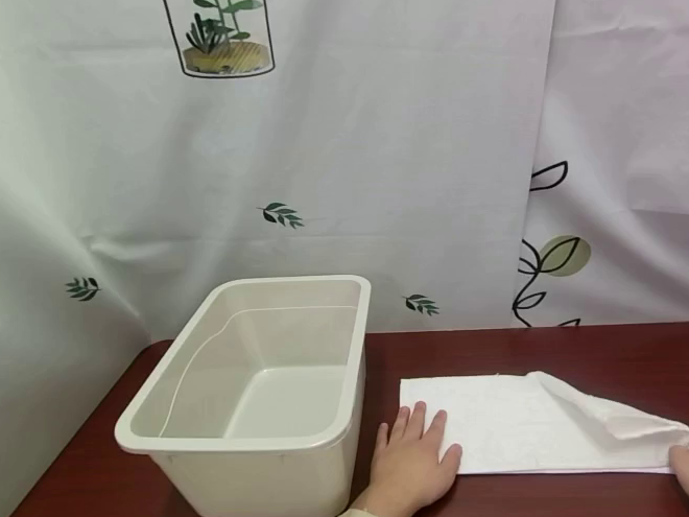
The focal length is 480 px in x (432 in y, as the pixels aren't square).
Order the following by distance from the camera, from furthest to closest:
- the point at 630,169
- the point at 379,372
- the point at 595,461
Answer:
the point at 379,372
the point at 630,169
the point at 595,461

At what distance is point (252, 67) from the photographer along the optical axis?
0.600 meters

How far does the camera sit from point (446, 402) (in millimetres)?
643

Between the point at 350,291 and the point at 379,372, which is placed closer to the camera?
the point at 350,291

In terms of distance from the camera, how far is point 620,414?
51.2cm

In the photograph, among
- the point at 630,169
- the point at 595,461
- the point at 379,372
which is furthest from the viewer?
the point at 379,372

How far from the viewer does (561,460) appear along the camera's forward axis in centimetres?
53.6

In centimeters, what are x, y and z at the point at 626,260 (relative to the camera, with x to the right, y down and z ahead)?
(42.7, 0.3, 69.9)

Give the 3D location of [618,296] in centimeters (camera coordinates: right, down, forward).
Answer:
(43.6, 6.7, 73.2)

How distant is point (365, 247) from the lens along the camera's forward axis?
742 mm

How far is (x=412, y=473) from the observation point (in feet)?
1.683

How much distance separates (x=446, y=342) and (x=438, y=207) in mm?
286

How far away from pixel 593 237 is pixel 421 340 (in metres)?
0.343

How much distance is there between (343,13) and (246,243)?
369 mm

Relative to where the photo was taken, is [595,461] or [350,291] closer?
[595,461]

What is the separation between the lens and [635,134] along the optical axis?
0.601 meters

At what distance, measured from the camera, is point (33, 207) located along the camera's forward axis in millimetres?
611

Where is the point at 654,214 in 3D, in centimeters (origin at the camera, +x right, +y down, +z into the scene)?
(43.1, -6.8, 64.1)

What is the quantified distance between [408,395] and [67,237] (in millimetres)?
519

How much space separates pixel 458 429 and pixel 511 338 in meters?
0.262

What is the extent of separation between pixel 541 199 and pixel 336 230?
302 millimetres

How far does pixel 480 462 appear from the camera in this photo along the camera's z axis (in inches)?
21.68
